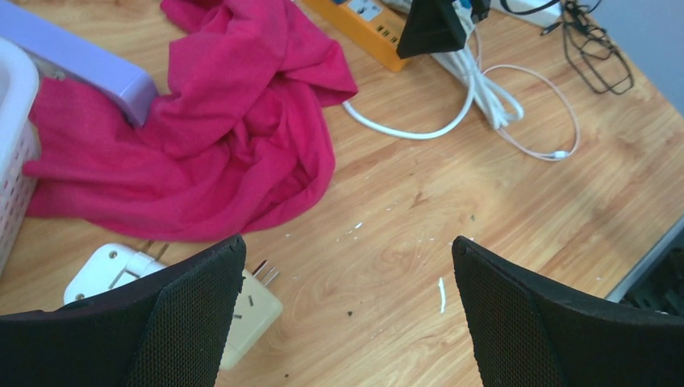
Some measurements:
Moving the red cloth seen at (210, 175) the greatest distance sideways to touch a side border, which border, left or right, would it touch?
A) right B) left
-> A)
If a plan requires the purple power strip to be left of the gripper in the camera view, is that requirement met?
A) no B) yes
-> B)
If the image were cropped to keep only x < width / 2, would the purple power strip be cut out?
A) no B) yes
-> A)
